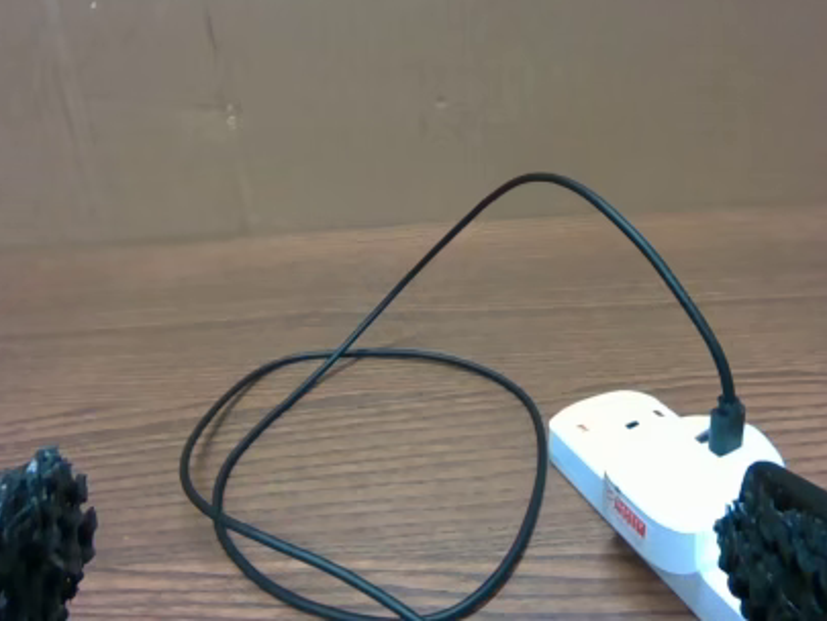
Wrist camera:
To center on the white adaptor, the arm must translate right.
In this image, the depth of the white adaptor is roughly 10.5 in.
